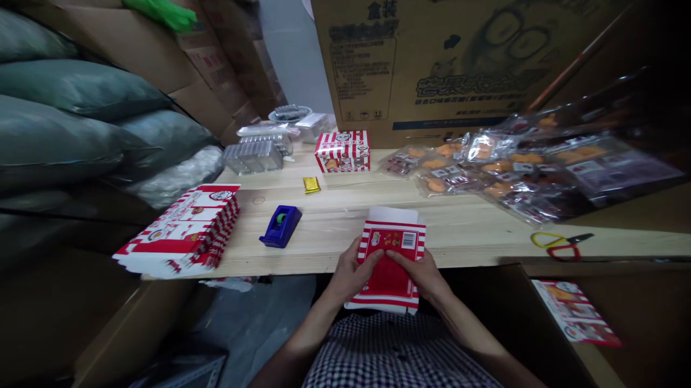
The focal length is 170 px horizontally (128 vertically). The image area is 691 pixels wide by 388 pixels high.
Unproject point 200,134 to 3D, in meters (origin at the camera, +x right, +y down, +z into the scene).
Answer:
(-0.765, -0.398, 0.872)

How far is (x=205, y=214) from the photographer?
0.437 meters

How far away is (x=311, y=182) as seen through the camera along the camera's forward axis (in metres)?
0.664

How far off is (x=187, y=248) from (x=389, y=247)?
43.1cm

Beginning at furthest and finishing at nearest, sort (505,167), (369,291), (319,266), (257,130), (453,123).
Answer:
(257,130) → (453,123) → (505,167) → (319,266) → (369,291)

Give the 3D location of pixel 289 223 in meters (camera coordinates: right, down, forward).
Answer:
(-0.179, 0.121, 0.506)

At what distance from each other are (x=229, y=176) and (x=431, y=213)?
0.840 meters

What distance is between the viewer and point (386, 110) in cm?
63.3

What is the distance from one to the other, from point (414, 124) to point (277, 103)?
151.7 cm

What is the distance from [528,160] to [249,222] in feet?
3.154

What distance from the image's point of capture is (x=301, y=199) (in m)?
0.624

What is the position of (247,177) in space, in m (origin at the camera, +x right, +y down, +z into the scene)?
(-0.445, -0.090, 0.743)

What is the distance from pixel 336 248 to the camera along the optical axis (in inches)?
18.69

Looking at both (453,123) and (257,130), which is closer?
(453,123)

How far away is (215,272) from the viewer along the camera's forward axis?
0.452 meters

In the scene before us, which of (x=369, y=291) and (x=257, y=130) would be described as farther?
(x=257, y=130)

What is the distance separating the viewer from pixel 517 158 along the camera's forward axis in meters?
0.562

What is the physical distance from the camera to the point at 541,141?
585mm

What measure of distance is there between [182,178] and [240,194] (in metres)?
0.410

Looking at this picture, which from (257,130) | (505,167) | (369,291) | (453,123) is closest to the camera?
(369,291)

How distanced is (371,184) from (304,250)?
37.7cm

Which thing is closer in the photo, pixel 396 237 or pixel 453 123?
pixel 396 237

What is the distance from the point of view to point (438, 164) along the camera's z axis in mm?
646
